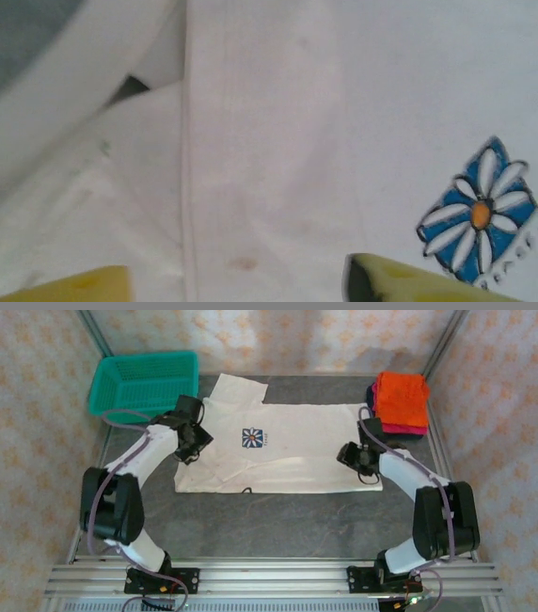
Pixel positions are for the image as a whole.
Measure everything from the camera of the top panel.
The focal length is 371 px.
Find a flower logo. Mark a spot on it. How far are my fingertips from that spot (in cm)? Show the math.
Where the fingertips would meet: at (237, 274), depth ~ 9.4 cm
Flower logo: at (481, 216), depth ~ 23.0 cm
Ahead = object depth - fingertip depth = 23.0 - 9.4 = 13.6 cm
Right of the fingertips ~ 15.5 cm
Down from the fingertips ~ 1.5 cm
Distance = sqrt(ahead**2 + right**2 + down**2) = sqrt(13.6**2 + 15.5**2 + 1.5**2) = 20.7 cm
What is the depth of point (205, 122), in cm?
17.4
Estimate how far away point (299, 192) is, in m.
0.193
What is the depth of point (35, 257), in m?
0.165
